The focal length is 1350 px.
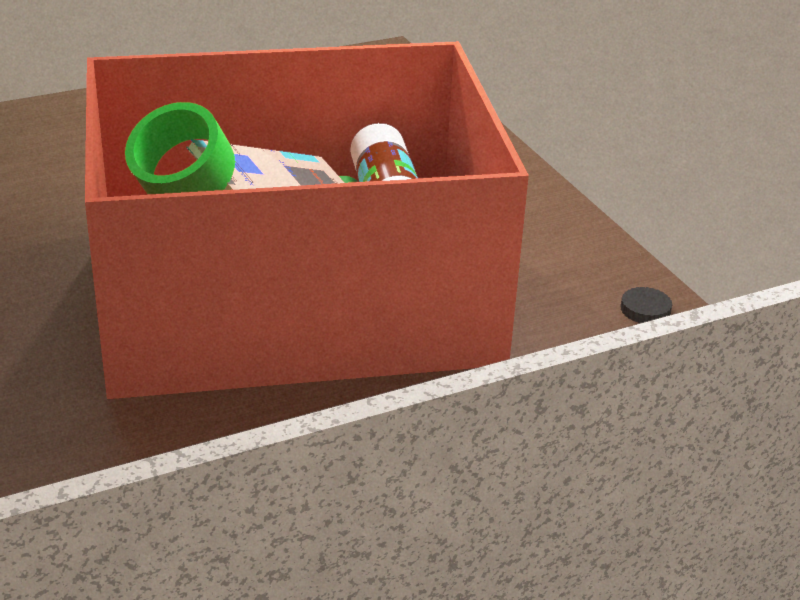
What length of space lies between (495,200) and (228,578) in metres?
0.448

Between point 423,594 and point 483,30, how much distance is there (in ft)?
11.297

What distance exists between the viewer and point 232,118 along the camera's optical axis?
148.4 cm

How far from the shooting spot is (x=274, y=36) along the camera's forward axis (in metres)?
4.265

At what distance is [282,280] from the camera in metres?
1.263

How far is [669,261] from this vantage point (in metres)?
3.264

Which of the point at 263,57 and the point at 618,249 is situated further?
the point at 618,249

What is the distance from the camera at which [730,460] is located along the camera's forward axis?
1.204 m

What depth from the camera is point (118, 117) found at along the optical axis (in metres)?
1.459

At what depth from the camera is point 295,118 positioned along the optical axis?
1498mm

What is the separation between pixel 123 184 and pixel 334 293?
0.354 m

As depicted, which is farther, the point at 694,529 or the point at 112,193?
the point at 112,193

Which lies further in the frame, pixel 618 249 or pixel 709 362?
pixel 618 249

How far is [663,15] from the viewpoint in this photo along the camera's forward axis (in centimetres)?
451.7

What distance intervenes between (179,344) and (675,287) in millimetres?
561

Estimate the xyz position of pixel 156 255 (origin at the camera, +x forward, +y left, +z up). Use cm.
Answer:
(122.3, 22.0, 4.0)

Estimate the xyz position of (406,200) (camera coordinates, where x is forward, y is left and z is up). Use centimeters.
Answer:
(123.8, -0.6, 9.1)

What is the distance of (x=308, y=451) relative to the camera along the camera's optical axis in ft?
3.170

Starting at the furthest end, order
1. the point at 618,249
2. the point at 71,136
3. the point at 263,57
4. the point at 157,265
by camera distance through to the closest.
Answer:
the point at 71,136 > the point at 618,249 > the point at 263,57 > the point at 157,265

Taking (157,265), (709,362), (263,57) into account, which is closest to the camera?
(709,362)

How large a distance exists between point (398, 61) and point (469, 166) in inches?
5.64

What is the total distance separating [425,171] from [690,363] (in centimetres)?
54.5

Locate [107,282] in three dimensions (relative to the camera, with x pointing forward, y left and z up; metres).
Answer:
(1.230, 0.266, 0.016)
